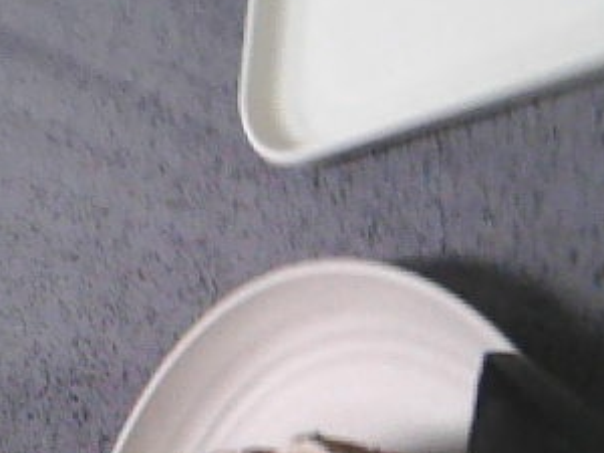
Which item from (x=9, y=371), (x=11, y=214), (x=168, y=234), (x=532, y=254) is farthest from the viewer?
(x=11, y=214)

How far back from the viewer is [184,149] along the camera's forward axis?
15.06 inches

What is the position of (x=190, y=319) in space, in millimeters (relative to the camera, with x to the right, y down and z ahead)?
(-39, 32, 346)

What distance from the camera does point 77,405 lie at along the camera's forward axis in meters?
0.381

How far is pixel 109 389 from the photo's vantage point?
0.368 m

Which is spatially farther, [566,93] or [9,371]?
[9,371]

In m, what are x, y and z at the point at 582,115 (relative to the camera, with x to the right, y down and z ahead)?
(0.069, -0.028, 0.252)

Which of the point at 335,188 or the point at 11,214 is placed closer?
the point at 335,188

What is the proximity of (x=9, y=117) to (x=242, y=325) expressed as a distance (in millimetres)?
283

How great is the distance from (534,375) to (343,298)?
0.158m

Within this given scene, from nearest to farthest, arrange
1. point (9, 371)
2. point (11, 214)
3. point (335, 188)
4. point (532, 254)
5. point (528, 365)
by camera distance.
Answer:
point (528, 365)
point (532, 254)
point (335, 188)
point (9, 371)
point (11, 214)

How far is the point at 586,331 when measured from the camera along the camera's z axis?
235 millimetres

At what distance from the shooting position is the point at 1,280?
1.533ft

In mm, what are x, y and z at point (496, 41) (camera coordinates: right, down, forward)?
(53, -51, 277)

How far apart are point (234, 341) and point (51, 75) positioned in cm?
25.6

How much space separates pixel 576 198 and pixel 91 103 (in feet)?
0.882

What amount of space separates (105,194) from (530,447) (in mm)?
337

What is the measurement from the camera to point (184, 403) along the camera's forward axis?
309 millimetres

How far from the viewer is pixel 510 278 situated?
0.254 metres

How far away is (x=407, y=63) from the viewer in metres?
0.301

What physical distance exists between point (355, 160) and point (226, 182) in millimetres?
64

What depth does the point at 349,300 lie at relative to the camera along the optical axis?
0.878 feet

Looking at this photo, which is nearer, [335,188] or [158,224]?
[335,188]
